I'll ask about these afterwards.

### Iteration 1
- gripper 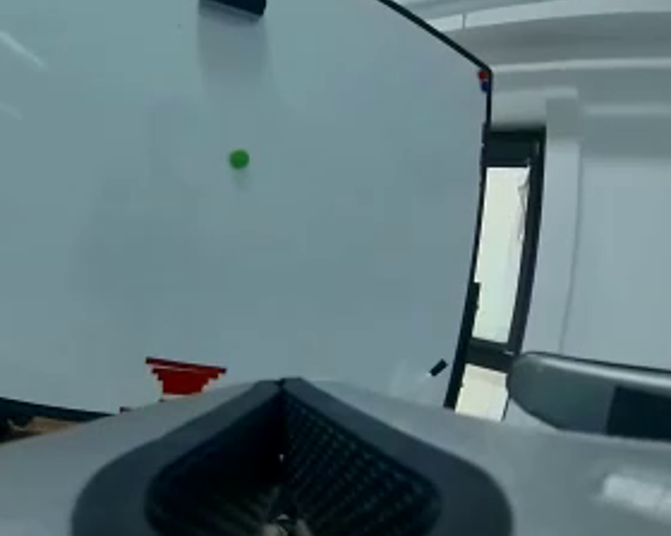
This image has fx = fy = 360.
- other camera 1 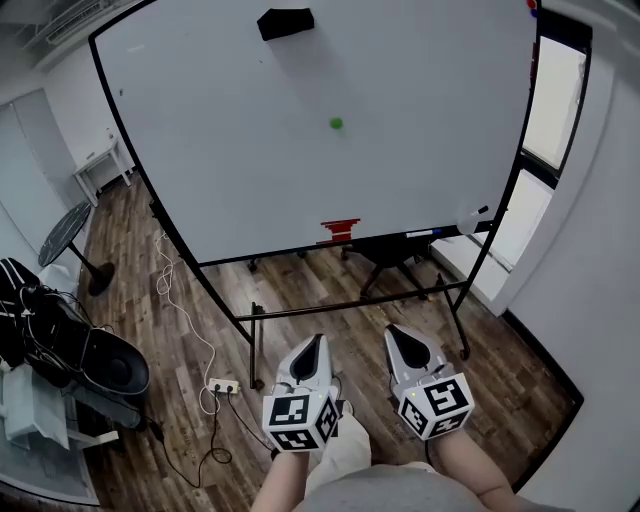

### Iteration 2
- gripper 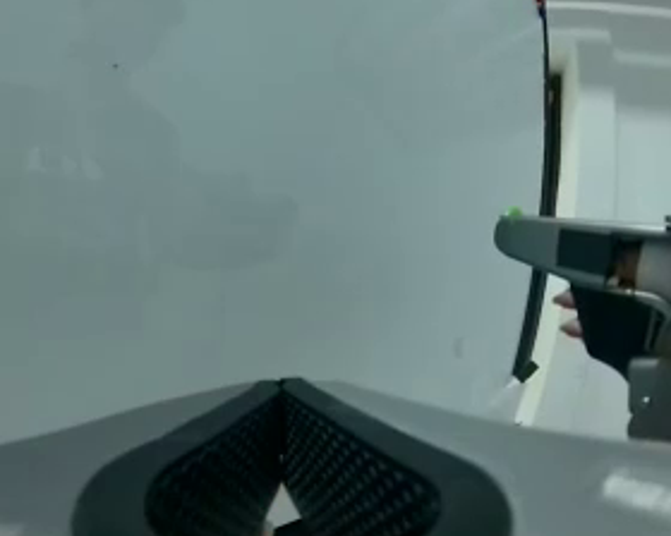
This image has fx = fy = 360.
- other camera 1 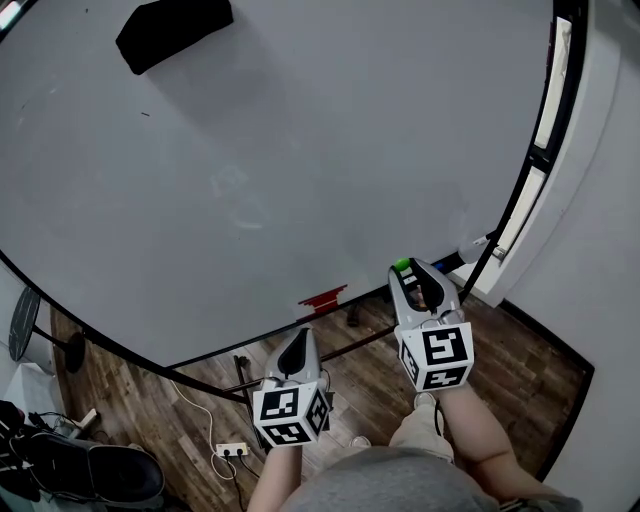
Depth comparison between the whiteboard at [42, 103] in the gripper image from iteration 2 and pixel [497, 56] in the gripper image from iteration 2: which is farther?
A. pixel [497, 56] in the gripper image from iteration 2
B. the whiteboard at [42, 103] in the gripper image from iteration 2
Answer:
A
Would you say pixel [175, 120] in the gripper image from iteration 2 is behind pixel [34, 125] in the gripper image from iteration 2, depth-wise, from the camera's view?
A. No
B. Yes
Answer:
B
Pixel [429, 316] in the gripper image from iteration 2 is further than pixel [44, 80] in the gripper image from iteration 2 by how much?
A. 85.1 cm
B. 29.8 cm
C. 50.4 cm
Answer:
B
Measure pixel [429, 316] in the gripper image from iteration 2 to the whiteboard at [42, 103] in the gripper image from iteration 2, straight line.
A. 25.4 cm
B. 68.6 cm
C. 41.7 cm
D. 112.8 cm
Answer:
C
